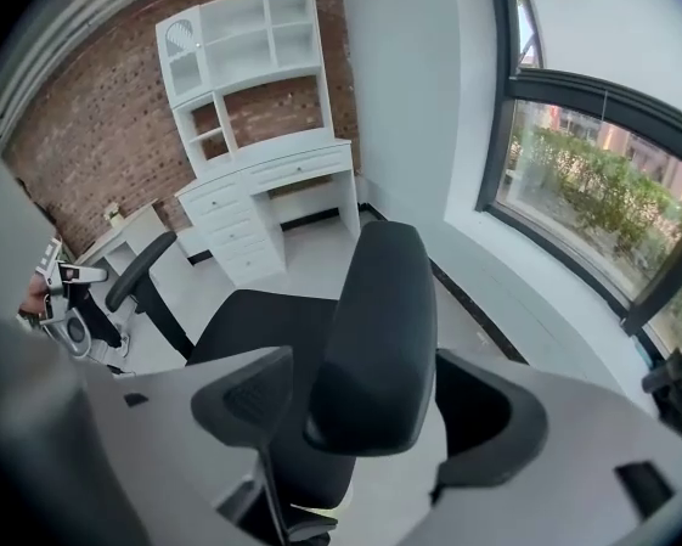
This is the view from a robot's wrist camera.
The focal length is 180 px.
[request] Estimate how far the surface at (251,212) lies from the surface at (440,228) in the physical scene.
[reply] About 104.2 cm apart.
[request] how far apart the surface at (215,241) and the surface at (489,196)
[reply] I get 157.0 cm.
[request] Work out how far the surface at (489,196) is from the camera's viewpoint.
[reply] About 72.4 cm from the camera.
[request] So how far away from us is the surface at (261,242) in this picture?
[reply] The depth is 110.5 cm.
[request] Is the surface at (215,241) farther from the camera than the surface at (360,210), or is it the other way around?
[reply] I think the surface at (360,210).
[request] Please report the distance between the lens and the surface at (440,228).
[reply] It's about 84.8 cm away.
[request] Distance of the surface at (271,260) relative to the surface at (261,242)?
[reply] It comes to 15.8 cm.
[request] Is it the case that the surface at (271,260) lies farther from the camera than the surface at (251,212)? Return a boolean.
[reply] true
